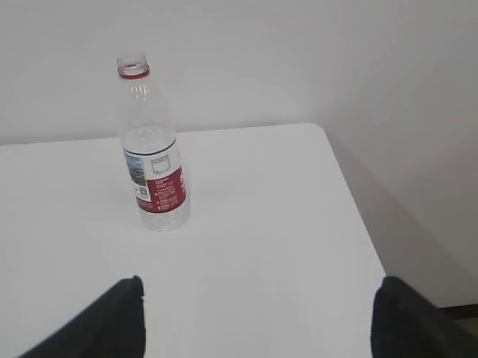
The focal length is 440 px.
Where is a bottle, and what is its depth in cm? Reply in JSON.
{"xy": [147, 131], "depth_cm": 47.5}
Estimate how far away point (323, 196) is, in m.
0.62
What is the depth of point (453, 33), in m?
0.68
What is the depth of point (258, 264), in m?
0.53
